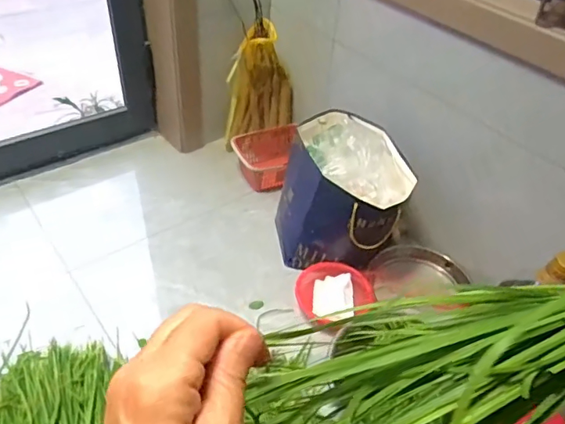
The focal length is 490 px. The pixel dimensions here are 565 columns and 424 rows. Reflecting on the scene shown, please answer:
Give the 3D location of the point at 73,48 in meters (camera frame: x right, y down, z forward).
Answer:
(-0.869, -0.681, 2.066)

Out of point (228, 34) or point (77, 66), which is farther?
point (77, 66)

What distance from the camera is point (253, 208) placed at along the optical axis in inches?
53.97

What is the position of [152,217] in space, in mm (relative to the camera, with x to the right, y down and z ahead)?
(-361, 16, 1374)

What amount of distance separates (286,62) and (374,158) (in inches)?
21.65

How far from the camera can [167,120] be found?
152.8cm

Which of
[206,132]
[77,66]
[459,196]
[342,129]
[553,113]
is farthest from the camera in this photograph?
[77,66]

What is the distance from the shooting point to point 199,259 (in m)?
1.246

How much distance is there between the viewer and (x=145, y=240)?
1306 millimetres

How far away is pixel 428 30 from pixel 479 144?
0.276 meters

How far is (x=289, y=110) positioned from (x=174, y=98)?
345mm

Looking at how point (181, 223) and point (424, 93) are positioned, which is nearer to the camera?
point (424, 93)

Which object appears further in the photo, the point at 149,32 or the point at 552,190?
the point at 149,32

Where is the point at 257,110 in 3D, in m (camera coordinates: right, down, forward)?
(-0.078, -0.311, 1.501)

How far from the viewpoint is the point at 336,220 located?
1085mm

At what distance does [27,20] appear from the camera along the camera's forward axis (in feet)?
7.549

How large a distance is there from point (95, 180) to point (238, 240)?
49.2cm

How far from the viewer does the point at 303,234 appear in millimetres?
1148

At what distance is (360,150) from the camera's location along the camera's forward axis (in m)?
1.023

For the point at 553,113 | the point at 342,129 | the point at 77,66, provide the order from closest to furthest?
the point at 553,113, the point at 342,129, the point at 77,66

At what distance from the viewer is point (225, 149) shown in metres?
1.555

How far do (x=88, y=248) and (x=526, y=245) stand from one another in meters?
1.042

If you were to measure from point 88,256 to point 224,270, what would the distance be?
0.347 metres
